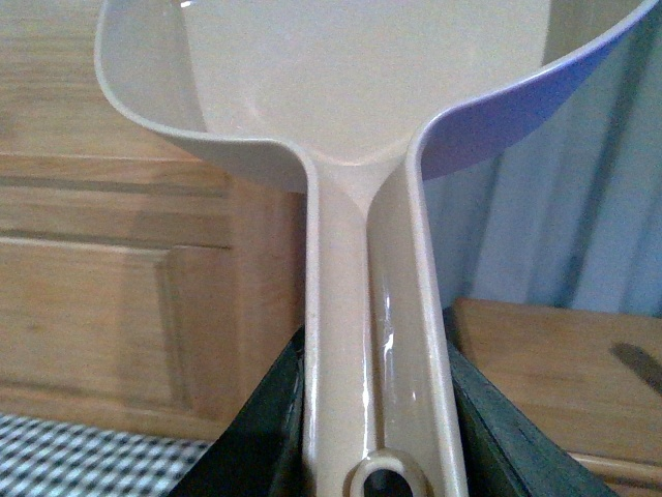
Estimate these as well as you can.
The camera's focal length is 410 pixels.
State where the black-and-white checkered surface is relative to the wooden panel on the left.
The checkered surface is below the wooden panel on the left.

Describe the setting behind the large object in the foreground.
It is an indoor space with brown wooden furniture and a pale blue, curtain-like backdrop.

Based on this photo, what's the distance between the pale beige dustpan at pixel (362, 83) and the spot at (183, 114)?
~8.9 cm

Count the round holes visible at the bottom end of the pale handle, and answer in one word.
One

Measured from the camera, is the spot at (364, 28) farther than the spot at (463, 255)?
no

